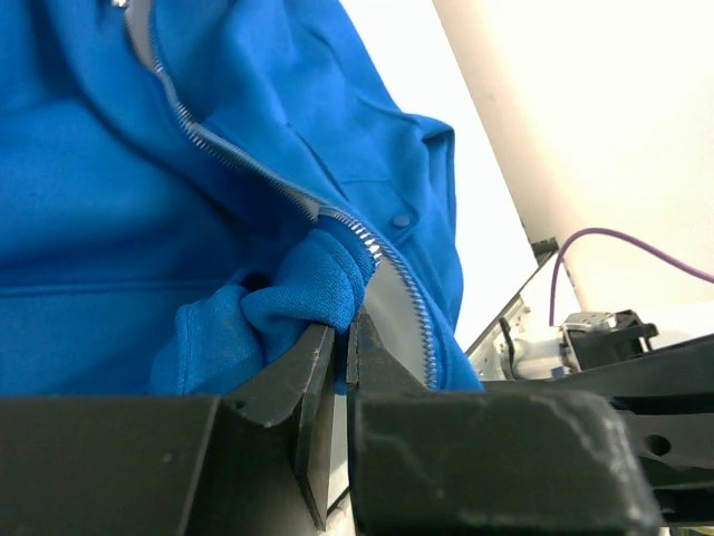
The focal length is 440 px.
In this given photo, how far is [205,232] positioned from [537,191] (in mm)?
699

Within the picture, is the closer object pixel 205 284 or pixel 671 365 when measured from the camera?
pixel 671 365

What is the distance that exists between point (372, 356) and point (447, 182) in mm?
403

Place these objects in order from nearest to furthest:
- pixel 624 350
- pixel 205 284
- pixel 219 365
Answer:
pixel 219 365, pixel 205 284, pixel 624 350

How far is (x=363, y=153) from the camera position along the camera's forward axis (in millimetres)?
389

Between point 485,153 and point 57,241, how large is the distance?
636 mm

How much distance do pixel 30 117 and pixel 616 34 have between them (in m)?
0.766

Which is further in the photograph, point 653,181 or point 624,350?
point 653,181

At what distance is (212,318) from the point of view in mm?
141

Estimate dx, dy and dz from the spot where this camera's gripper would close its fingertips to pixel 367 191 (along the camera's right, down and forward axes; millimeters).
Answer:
(12, -87, 223)

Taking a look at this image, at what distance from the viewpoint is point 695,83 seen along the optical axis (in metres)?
0.625

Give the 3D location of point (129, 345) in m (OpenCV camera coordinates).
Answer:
(-0.119, 0.037, 0.223)

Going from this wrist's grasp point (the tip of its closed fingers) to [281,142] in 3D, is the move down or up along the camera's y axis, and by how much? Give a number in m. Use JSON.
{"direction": "up", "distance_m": 0.085}

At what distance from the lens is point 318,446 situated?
0.329ft

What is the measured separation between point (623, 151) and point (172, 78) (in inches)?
27.79

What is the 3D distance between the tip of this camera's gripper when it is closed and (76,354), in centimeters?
14.3

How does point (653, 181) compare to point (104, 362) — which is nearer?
point (104, 362)

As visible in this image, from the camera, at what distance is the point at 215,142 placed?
0.774 feet

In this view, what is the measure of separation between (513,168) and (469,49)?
0.742 ft

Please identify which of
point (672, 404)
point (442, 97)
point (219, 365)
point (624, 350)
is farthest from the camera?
point (442, 97)

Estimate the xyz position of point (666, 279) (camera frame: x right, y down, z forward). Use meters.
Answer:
(0.535, 0.010, 0.752)

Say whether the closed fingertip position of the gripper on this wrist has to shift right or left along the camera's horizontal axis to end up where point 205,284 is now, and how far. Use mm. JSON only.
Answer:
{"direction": "left", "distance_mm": 87}

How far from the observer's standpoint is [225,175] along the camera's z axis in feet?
0.835

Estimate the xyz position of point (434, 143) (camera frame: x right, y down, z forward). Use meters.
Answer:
(0.079, -0.138, 0.461)

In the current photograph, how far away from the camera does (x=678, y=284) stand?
29.29 inches

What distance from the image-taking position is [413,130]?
0.426m

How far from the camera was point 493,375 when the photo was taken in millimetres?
509
